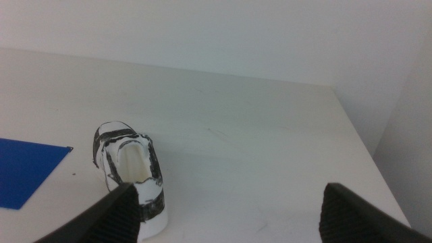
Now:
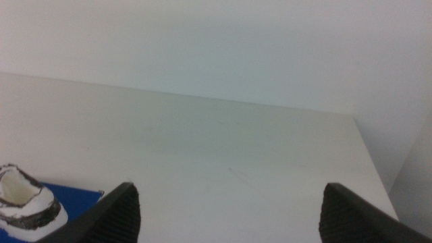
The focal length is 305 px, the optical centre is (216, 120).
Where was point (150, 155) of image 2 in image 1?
[125, 116]
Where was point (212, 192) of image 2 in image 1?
[191, 148]
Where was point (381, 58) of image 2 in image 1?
[359, 26]
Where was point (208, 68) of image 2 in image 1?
[186, 37]
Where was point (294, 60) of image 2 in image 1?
[274, 28]
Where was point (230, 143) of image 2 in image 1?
[209, 107]
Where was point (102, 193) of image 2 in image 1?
[70, 149]
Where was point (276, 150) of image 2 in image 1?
[257, 113]
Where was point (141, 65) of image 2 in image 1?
[115, 34]
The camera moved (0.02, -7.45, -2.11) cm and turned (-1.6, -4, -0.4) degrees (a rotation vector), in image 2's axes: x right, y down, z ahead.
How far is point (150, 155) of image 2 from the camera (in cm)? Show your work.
In image 1: (125, 116)
Lens distortion: small
Without the rotation = (125, 116) rotated by (1.6, 4, 0.4) degrees = (148, 107)
Shift in y = 107 − 155 = -48 px
Pixels from centre = 107 − 120 = -13 px
Depth = (focal length × move down − pixels from centre × move ahead) ÷ shift = (305 × (-7.45) − (-13) × (-2.11)) ÷ (-48) = (-2272.25 − 27.43) ÷ (-48) = -2299.68 ÷ (-48) = 47.9 cm
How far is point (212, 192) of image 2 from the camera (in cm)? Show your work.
In image 1: (191, 148)
Lens distortion: small
Without the rotation = (191, 148) rotated by (1.6, 4, 0.4) degrees = (212, 139)
Shift in y = 139 − 192 = -53 px
Pixels from centre = 139 − 120 = 19 px
Depth = (focal length × move down − pixels from centre × move ahead) ÷ shift = (305 × (-7.45) − 19 × (-2.11)) ÷ (-53) = (-2272.25 − (-40.09)) ÷ (-53) = -2232.16 ÷ (-53) = 42.1 cm
